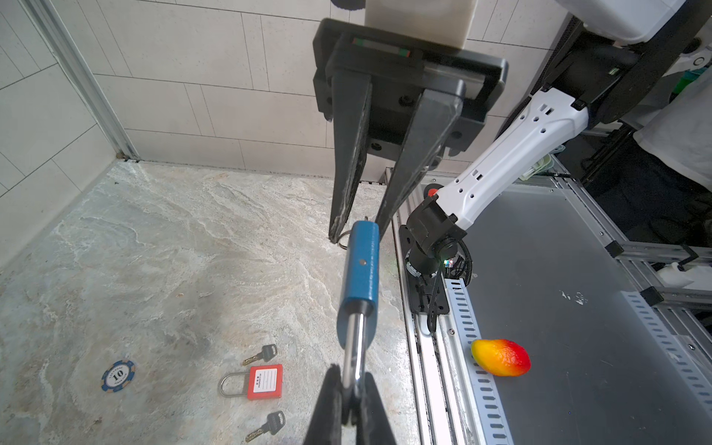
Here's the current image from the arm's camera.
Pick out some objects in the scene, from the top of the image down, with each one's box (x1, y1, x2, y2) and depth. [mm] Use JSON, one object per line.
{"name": "red yellow mango", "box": [471, 339, 531, 376], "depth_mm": 379}
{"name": "metal key", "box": [242, 344, 278, 366], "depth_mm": 397}
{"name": "blue poker chip", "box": [102, 360, 135, 392], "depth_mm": 362}
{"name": "red padlock", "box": [219, 364, 283, 400], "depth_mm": 355}
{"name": "metal key", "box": [245, 411, 286, 442], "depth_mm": 344}

